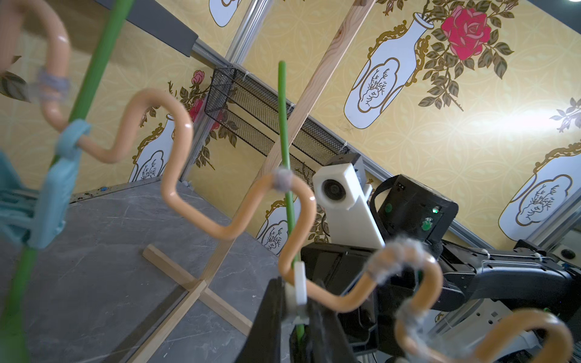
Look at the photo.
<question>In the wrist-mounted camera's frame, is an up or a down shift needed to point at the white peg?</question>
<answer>up</answer>
